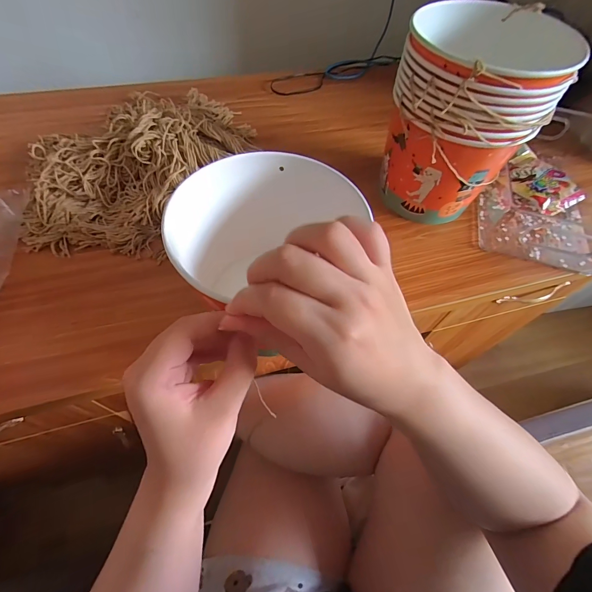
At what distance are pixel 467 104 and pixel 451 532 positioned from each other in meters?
0.42

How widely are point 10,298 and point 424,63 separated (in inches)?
19.30

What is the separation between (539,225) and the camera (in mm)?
450

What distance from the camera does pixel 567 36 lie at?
317 millimetres

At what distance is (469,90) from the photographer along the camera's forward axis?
0.953 feet

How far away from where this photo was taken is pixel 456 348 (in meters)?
0.71

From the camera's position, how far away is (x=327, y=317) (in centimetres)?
16.5

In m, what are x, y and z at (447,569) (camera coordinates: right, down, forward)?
(0.152, 0.274, 0.343)

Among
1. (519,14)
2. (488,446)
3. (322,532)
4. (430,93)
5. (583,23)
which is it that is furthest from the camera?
(583,23)

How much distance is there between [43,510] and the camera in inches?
34.00

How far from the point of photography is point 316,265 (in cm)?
16.9

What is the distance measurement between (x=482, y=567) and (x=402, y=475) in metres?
0.10

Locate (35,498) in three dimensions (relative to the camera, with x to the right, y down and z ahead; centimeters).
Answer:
(-66.5, 51.3, 85.0)

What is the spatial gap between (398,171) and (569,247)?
25.2cm

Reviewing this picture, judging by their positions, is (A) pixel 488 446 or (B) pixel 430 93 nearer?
(A) pixel 488 446

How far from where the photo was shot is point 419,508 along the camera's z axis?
0.38m

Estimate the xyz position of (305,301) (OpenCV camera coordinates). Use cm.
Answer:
(0.5, 0.2, 16.8)

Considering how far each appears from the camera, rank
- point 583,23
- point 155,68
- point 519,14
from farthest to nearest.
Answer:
point 155,68, point 583,23, point 519,14

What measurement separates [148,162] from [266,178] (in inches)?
6.70

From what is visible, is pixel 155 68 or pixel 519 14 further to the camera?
pixel 155 68

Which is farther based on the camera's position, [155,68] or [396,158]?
[155,68]

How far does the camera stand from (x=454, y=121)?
1.038ft

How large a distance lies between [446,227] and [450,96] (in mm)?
192
